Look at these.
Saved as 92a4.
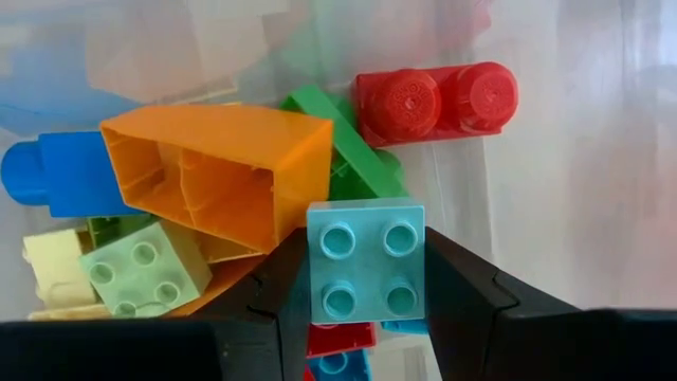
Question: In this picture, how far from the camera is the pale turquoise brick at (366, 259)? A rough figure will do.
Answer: 9 cm

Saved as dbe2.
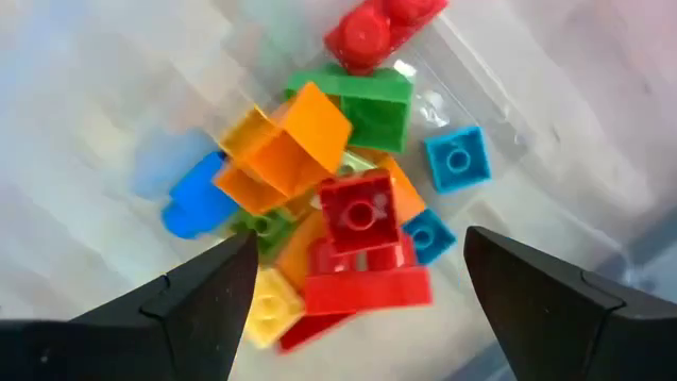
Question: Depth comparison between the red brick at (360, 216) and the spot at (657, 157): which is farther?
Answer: the spot at (657, 157)

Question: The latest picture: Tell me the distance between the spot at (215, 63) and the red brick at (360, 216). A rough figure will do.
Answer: 14 cm

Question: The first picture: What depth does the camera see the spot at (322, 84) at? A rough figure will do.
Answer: 16 cm

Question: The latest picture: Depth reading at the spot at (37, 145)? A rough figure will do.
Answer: 22 cm

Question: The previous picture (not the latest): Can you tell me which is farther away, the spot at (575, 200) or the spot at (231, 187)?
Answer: the spot at (575, 200)

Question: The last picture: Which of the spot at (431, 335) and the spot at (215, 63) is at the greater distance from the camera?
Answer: the spot at (431, 335)

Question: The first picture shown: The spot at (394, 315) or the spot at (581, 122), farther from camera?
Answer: the spot at (581, 122)

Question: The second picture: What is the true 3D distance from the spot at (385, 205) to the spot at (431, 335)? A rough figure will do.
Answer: 15 cm

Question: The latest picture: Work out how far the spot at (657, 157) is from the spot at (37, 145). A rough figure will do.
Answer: 40 cm

